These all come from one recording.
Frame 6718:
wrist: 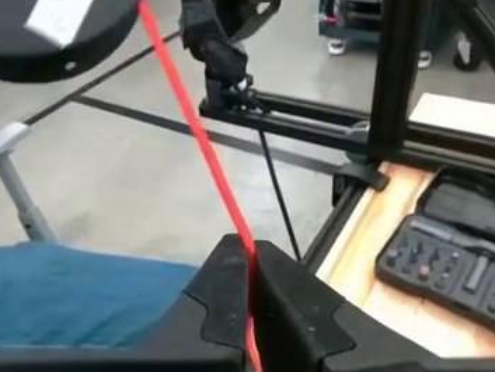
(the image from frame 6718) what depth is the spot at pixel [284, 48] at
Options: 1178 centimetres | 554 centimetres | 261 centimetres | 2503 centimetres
261 centimetres
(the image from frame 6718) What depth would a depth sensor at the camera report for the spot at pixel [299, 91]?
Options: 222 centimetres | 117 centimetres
222 centimetres
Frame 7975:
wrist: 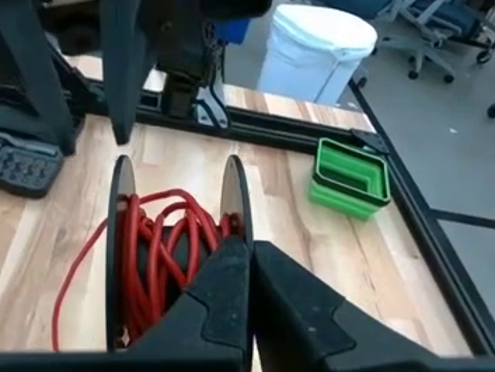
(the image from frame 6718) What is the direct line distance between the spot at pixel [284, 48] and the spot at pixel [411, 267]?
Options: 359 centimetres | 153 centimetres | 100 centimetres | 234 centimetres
234 centimetres
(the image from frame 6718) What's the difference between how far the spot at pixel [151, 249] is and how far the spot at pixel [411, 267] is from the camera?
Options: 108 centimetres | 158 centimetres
108 centimetres
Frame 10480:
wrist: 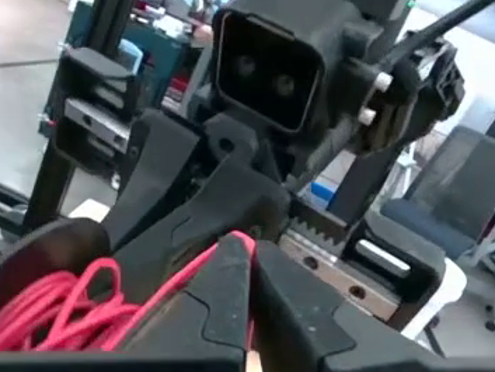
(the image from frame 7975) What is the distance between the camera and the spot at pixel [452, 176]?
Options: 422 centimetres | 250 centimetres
250 centimetres
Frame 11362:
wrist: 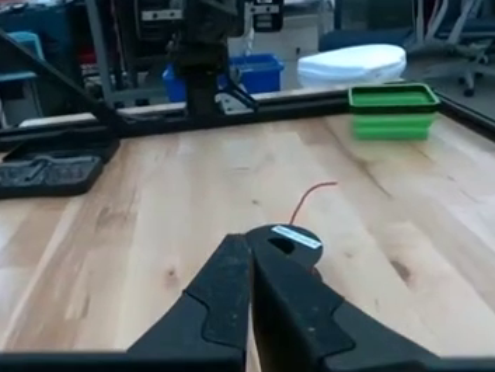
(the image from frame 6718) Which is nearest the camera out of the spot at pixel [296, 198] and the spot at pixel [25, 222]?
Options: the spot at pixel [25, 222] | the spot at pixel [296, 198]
the spot at pixel [25, 222]
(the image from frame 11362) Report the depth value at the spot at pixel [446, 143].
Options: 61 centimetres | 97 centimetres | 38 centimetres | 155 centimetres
61 centimetres
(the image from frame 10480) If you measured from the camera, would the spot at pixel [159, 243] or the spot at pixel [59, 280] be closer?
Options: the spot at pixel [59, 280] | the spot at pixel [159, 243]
the spot at pixel [59, 280]
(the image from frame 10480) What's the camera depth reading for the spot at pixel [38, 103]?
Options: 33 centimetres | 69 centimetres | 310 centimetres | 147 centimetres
310 centimetres
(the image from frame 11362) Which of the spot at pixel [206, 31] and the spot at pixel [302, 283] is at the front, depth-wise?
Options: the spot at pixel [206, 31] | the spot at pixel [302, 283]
the spot at pixel [302, 283]
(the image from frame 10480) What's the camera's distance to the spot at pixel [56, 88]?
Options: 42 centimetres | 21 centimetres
21 centimetres
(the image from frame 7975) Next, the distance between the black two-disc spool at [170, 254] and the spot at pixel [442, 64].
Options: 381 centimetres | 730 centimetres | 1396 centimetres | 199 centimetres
381 centimetres
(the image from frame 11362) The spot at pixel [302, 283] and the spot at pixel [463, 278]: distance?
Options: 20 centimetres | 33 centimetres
33 centimetres
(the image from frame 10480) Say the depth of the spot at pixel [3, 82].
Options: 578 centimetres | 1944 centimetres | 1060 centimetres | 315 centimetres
315 centimetres
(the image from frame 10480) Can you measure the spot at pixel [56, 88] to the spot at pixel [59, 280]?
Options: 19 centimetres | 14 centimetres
14 centimetres
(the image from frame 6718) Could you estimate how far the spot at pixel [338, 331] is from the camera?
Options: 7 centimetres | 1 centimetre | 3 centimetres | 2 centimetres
7 centimetres
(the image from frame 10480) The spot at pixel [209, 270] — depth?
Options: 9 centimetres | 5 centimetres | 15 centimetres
9 centimetres
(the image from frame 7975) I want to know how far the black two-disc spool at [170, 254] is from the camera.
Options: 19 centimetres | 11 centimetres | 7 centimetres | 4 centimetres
11 centimetres
